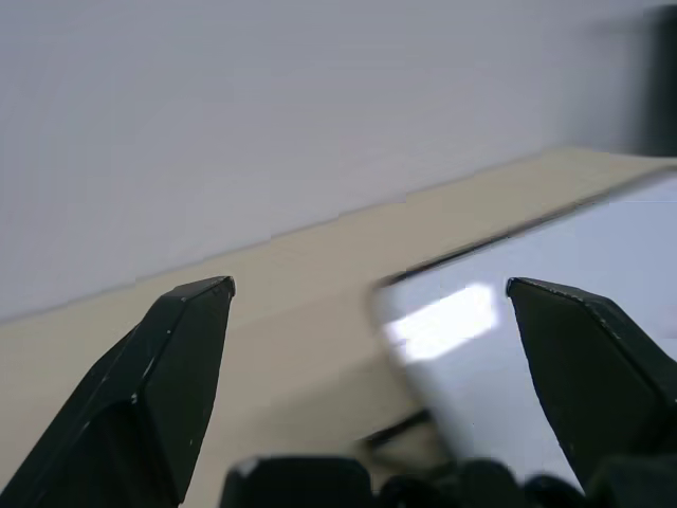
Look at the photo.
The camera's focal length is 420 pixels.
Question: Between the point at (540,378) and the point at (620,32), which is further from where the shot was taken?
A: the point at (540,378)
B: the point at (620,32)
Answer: B

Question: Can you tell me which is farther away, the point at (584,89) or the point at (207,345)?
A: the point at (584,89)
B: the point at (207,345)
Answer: A

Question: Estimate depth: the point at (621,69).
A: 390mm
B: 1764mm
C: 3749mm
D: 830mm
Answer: D

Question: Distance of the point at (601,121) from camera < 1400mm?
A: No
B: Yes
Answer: B

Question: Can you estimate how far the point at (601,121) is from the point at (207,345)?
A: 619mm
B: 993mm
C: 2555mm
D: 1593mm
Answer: B

